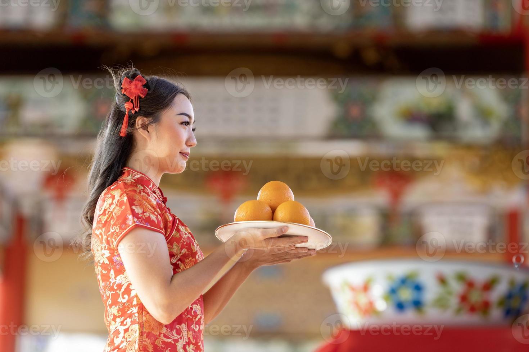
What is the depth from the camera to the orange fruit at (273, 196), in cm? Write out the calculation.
Opposite edges: (257, 199), (285, 183)
Physical span across the line of sight: about 6.6 cm
Apparent span = sqrt((285 - 257)^2 + (199 - 183)^2) = 32 px
Focal length: about 2000 px
Depth = focal length * physical span / apparent span = 2000 * 6.6 / 32 = 412.5 cm
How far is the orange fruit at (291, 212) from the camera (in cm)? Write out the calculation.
Opposite edges: (273, 213), (310, 218)
Physical span across the line of sight: about 7.2 cm
Apparent span = sqrt((310 - 273)^2 + (218 - 213)^2) = 37 px
Depth = focal length * physical span / apparent span = 2000 * 7.2 / 37 = 389.2 cm
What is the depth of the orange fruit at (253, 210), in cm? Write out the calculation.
Opposite edges: (234, 213), (272, 212)
Physical span across the line of sight: about 7.5 cm
Apparent span = sqrt((272 - 234)^2 + (213 - 212)^2) = 38 px
Depth = focal length * physical span / apparent span = 2000 * 7.5 / 38 = 394.7 cm
